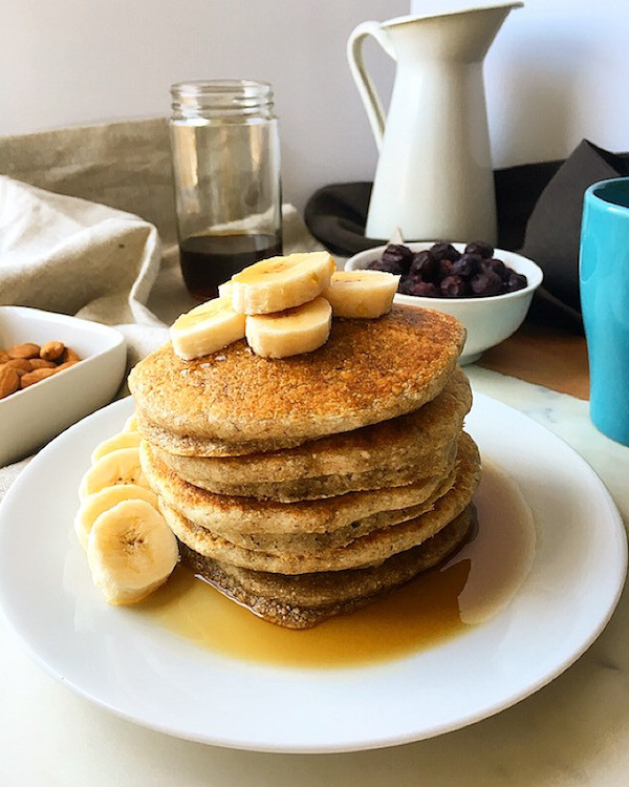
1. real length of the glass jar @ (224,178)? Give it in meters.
0.133 m or so.
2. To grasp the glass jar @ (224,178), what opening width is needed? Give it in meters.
Somewhere near 0.065 m.
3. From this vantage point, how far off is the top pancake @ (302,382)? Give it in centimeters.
Approximately 40.3 cm.
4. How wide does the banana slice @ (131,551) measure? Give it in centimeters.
3.2 cm
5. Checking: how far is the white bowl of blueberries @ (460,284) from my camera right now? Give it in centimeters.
Its depth is about 59.4 cm.
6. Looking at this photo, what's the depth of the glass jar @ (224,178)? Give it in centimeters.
Around 74.0 cm.
